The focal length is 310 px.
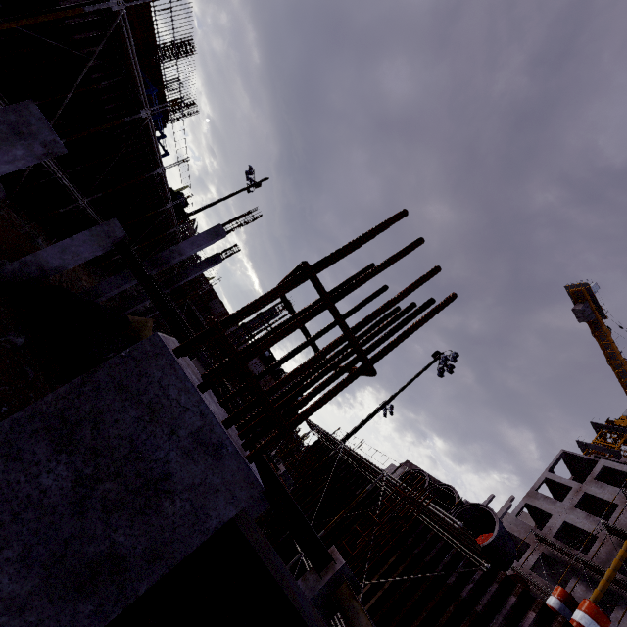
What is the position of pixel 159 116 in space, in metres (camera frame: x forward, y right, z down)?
(17.62, -8.67, -11.10)

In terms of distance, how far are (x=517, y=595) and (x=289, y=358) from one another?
10661mm

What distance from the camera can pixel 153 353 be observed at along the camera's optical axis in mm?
950

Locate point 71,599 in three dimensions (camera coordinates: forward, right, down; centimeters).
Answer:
(83, -64, 75)

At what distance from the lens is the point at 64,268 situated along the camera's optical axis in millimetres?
9766

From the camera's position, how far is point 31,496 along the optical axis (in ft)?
2.70

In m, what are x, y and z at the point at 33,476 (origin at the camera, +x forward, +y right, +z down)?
(0.83, -0.74, 0.43)

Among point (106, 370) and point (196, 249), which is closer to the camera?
point (106, 370)

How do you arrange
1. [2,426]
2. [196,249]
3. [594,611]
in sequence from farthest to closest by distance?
[196,249], [594,611], [2,426]

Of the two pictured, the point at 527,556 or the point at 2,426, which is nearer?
the point at 2,426

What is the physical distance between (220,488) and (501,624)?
10.7 metres

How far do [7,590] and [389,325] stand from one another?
1.57 metres

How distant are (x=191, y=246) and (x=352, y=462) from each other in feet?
46.6

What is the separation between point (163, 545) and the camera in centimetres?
90

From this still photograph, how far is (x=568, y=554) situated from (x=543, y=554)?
434 cm

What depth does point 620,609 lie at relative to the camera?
23719 millimetres

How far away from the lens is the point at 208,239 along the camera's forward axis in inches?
618

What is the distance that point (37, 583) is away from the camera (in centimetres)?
81

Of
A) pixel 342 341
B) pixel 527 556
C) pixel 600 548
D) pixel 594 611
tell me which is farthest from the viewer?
pixel 527 556

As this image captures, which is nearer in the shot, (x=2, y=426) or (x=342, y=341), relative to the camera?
(x=2, y=426)

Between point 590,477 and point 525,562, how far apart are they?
11767 mm

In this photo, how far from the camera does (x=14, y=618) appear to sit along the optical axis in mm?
786

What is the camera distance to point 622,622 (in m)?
23.1
